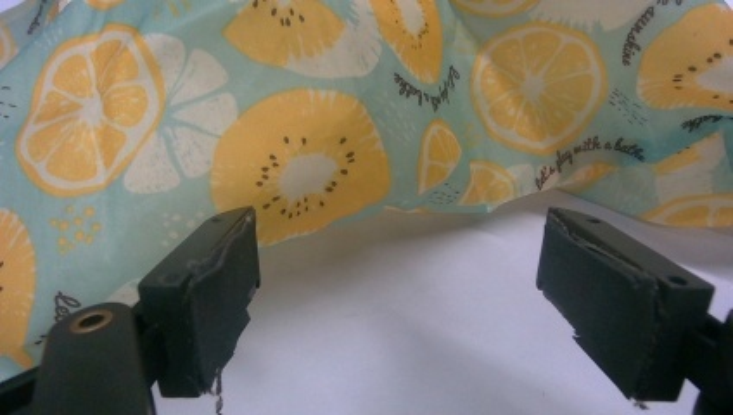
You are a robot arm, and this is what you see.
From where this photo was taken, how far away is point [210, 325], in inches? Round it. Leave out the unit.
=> 3
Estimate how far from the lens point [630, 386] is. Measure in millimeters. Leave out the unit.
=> 68
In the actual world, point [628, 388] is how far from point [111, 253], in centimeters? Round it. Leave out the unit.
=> 13
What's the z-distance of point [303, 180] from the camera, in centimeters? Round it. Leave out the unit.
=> 11
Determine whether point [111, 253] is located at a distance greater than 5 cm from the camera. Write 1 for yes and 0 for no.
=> 1
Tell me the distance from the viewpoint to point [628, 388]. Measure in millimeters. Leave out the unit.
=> 69
